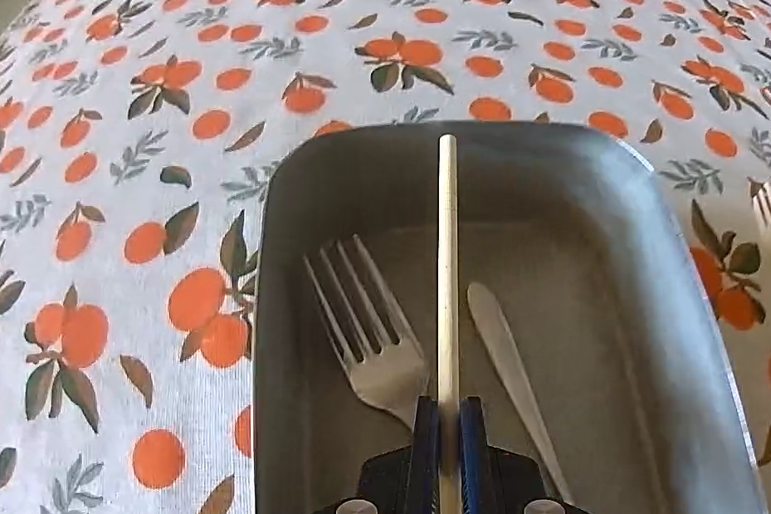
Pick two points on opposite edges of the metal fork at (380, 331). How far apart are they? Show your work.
Actual size ~ 2.7 cm
Edges: (336, 353), (407, 319)
Size in pixels = sqrt((407 - 336)**2 + (353 - 319)**2) = 79 px
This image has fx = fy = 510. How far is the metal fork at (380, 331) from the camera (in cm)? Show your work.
Distance from the camera = focal length * actual size / size in pixels = 510 * 2.7 / 79 = 17.4 cm
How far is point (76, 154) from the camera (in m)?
0.215
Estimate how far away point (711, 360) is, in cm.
12.8
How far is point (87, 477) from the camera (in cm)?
14.0
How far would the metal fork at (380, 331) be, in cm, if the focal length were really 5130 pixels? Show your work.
Distance from the camera = focal length * actual size / size in pixels = 5130 * 2.7 / 79 = 175.3 cm
